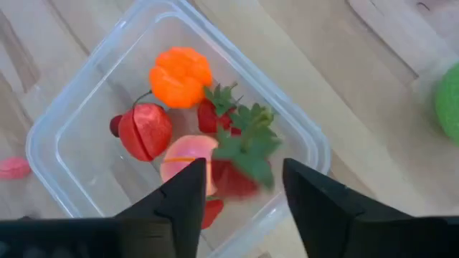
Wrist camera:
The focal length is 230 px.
<question>What's the red fruit at pixel column 145, row 125's width, in centimetres? Answer in JSON.</question>
<answer>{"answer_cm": 4.4}</answer>
